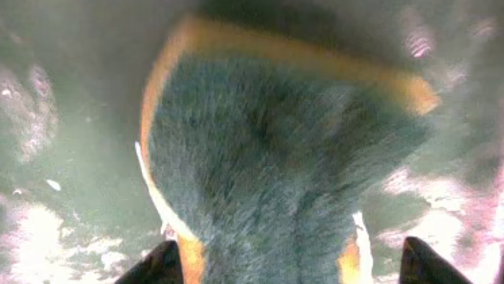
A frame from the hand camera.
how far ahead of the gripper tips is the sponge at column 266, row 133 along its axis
Something like 2.3cm.

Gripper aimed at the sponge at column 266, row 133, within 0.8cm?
no

